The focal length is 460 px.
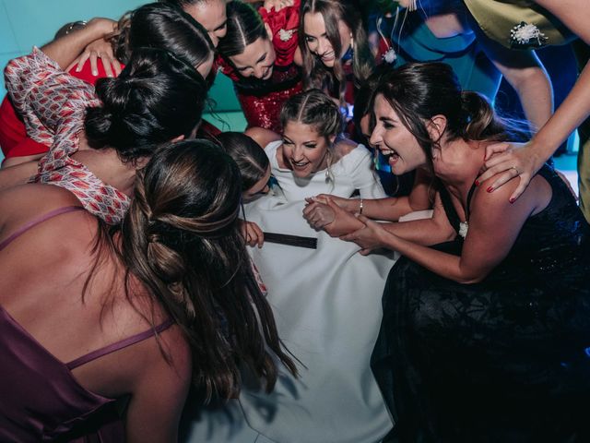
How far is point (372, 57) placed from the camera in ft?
7.89

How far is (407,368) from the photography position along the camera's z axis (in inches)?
62.3

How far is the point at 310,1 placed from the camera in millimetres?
2312

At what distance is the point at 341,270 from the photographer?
1782mm

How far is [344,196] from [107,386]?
1472mm

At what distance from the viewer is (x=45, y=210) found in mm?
1023

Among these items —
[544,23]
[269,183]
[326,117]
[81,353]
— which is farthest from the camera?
[269,183]

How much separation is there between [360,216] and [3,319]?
1.29 metres

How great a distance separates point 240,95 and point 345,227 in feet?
4.67

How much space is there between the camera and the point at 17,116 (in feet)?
6.49

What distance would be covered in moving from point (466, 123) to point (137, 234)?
113 centimetres

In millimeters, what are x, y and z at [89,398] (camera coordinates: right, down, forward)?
(-468, 403, 1059)

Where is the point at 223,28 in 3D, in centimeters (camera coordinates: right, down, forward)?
(-34, -92, 220)

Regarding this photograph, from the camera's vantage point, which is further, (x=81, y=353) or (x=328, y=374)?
(x=328, y=374)

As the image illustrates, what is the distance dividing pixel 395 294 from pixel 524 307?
16.5 inches

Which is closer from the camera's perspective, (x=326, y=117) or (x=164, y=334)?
(x=164, y=334)

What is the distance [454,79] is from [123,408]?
59.7 inches

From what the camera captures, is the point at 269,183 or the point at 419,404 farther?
the point at 269,183

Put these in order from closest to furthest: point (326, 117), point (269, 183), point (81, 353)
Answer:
point (81, 353), point (326, 117), point (269, 183)

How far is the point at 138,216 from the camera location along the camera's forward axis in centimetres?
104

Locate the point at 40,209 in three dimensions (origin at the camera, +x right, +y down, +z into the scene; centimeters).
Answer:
(-57, -3, 103)

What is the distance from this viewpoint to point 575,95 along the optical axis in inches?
54.7

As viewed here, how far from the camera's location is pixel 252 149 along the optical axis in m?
2.15
